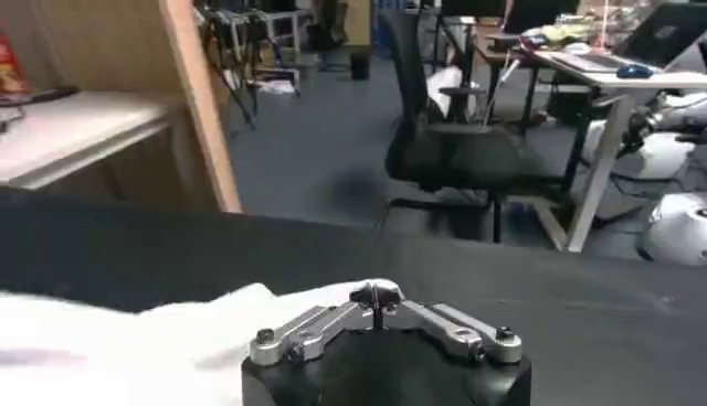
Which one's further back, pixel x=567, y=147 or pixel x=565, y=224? Pixel x=567, y=147
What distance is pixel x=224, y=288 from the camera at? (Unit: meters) About 0.36 metres
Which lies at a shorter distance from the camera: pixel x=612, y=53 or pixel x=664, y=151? Pixel x=612, y=53
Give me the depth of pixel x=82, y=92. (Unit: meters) About 1.22 metres
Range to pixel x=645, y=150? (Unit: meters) About 2.10 metres
